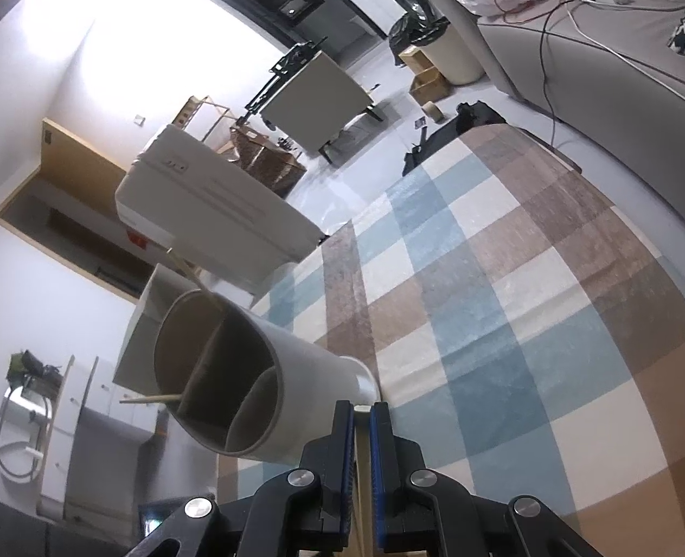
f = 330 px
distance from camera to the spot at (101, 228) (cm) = 290
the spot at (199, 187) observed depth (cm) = 90
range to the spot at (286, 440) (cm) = 21
